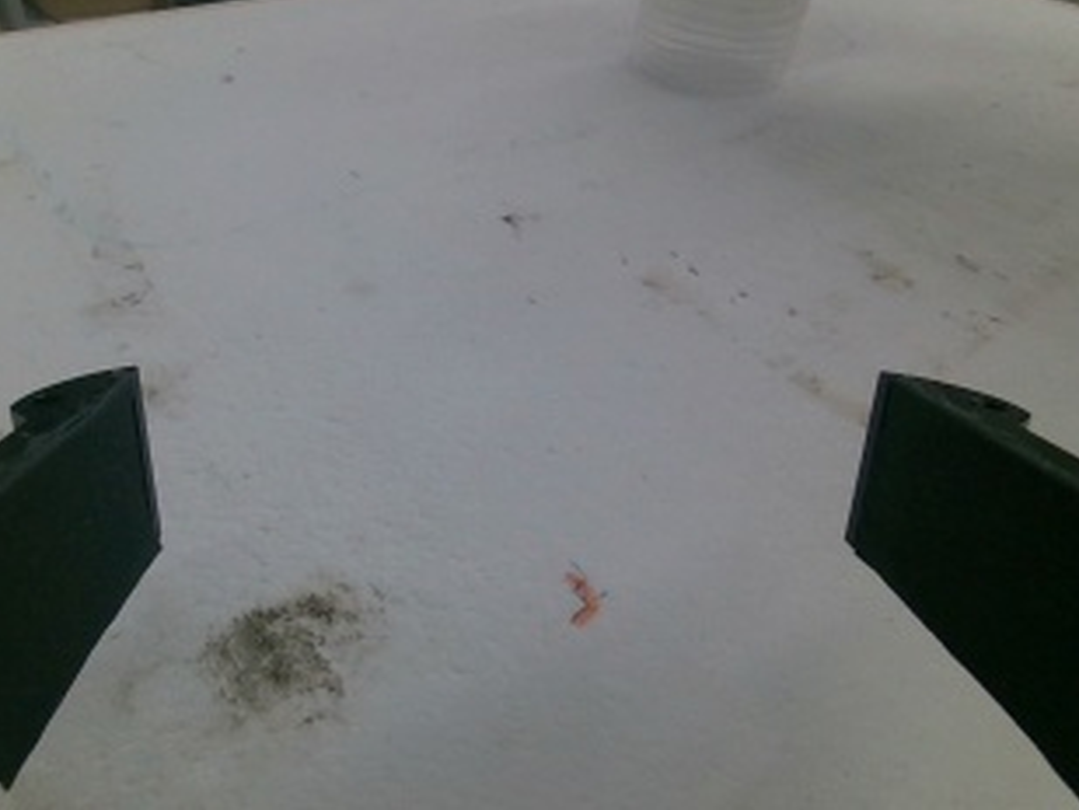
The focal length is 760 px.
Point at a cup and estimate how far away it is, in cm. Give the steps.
Position in the image: (717, 15)
Edges: (640, 33), (797, 33)
Span in the image = 797 - 640 = 157 px
Actual span ≈ 6.5 cm
Distance from the camera = focal length × actual span / span in the image = 760 × 6.5 / 157 = 31.5 cm
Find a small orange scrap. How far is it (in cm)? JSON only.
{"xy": [588, 595], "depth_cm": 13.7}
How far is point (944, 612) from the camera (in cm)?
8.2
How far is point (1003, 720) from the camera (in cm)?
12.3
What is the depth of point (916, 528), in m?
0.09
